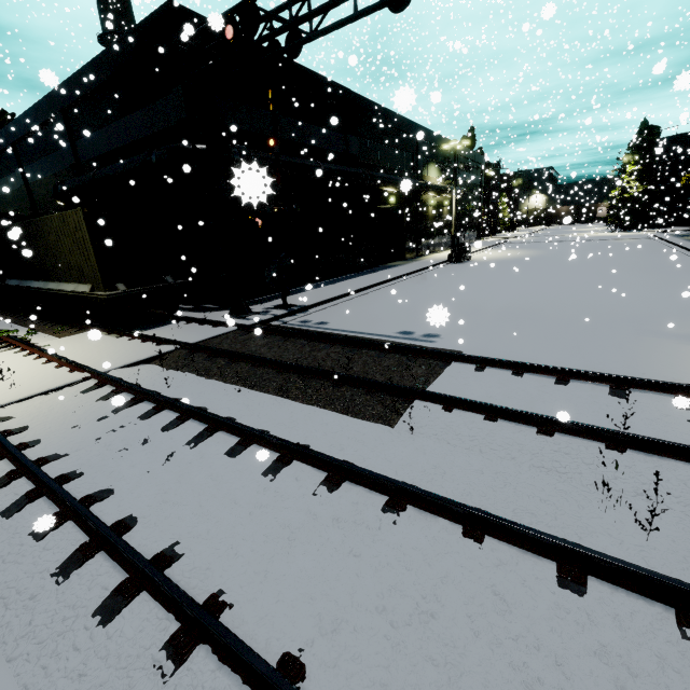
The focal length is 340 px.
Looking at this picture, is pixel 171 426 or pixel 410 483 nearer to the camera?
pixel 410 483

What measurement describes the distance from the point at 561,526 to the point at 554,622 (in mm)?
1026

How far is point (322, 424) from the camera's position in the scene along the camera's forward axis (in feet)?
18.7

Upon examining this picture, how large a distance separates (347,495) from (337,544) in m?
0.65

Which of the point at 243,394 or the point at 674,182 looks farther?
the point at 674,182

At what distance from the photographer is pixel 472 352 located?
8.80 m

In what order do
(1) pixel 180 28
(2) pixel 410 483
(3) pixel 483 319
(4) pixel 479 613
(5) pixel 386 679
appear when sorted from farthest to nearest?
(1) pixel 180 28 > (3) pixel 483 319 > (2) pixel 410 483 > (4) pixel 479 613 > (5) pixel 386 679

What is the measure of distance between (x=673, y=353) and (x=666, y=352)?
0.36ft

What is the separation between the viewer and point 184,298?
1753 centimetres

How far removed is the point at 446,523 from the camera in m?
3.60

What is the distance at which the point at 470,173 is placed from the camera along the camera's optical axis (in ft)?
142

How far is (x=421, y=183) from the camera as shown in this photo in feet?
92.3

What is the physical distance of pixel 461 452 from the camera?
492 centimetres

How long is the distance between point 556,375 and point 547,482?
325 centimetres

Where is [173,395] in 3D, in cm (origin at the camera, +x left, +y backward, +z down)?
(350, -703, 102)

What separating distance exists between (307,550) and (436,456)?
7.09 ft

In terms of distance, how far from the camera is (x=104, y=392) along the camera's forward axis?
7422mm

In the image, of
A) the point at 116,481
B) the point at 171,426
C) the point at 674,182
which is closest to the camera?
the point at 116,481

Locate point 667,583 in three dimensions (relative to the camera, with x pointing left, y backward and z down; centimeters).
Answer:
(-252, -269, 186)

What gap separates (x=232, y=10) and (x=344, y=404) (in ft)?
35.6

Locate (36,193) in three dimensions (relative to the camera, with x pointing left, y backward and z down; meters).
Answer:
(21.52, -24.03, -10.55)

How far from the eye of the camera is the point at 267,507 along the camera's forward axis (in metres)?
4.00

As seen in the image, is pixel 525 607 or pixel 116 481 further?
pixel 116 481
